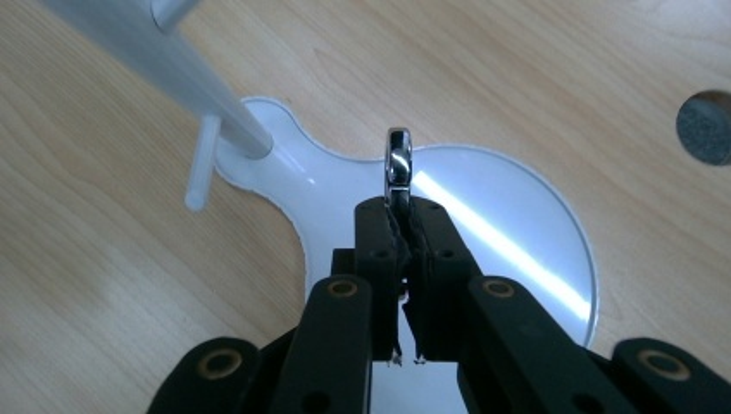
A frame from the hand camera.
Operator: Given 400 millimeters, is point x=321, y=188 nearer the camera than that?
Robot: Yes.
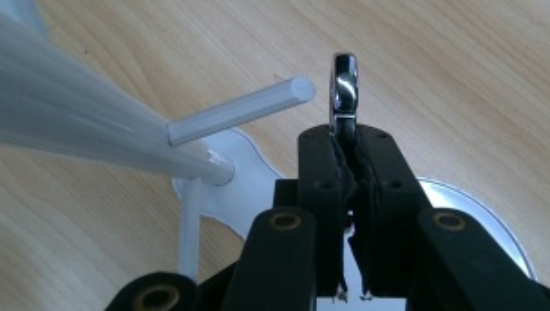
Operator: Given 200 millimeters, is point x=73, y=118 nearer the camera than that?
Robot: Yes.
